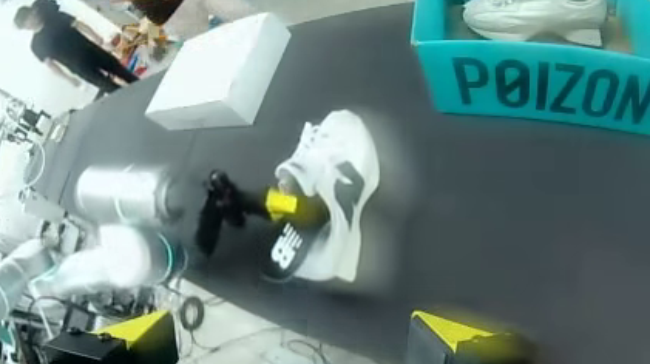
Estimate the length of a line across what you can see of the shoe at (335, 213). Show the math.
Real size: about 24.7 cm
Opposite edges: (319, 124), (348, 281)
Apparent size = sqrt((348 - 319)^2 + (281 - 124)^2) = 160 px
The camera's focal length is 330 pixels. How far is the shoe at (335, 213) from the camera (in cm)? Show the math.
Depth = focal length * real size / apparent size = 330 * 24.7 / 160 = 50.9 cm
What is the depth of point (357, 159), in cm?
47.5
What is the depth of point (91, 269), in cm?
47.5
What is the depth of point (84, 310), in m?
1.65
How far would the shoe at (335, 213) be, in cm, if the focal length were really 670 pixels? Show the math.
Depth = focal length * real size / apparent size = 670 * 24.7 / 160 = 103.4 cm
